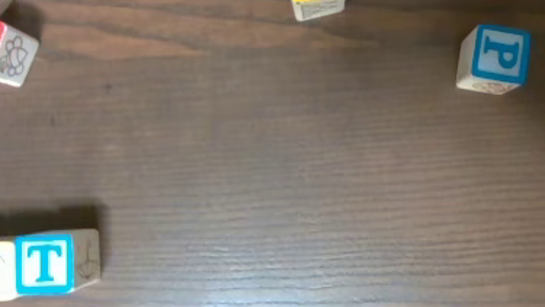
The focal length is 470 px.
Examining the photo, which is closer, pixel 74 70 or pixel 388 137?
pixel 388 137

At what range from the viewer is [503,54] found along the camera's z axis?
239 mm

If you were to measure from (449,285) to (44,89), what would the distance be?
265 millimetres

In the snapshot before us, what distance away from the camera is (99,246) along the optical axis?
28.7 centimetres

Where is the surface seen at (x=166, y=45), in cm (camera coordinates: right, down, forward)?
(-6.1, -6.3, 29.2)

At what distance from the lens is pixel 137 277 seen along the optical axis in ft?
0.934

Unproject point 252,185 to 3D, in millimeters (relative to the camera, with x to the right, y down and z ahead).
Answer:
(-11, 19, 281)

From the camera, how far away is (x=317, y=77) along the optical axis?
281 millimetres

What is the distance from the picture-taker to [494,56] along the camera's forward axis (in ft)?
0.787

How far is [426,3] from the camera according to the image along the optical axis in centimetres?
27.6

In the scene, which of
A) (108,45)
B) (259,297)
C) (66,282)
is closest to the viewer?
(66,282)

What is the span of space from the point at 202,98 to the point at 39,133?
97 millimetres

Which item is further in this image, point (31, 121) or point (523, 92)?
point (31, 121)

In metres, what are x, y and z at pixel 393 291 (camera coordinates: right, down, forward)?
(0.071, 0.081, 0.267)

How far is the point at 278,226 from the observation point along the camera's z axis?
277 millimetres

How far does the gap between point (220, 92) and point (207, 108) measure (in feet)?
0.040

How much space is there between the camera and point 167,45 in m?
0.292

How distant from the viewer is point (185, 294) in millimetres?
281

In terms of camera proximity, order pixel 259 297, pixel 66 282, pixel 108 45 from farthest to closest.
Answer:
pixel 108 45, pixel 259 297, pixel 66 282

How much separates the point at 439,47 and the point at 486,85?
0.039m

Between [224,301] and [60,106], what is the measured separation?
14.9cm

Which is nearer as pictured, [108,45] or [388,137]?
[388,137]

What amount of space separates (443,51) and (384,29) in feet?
0.125
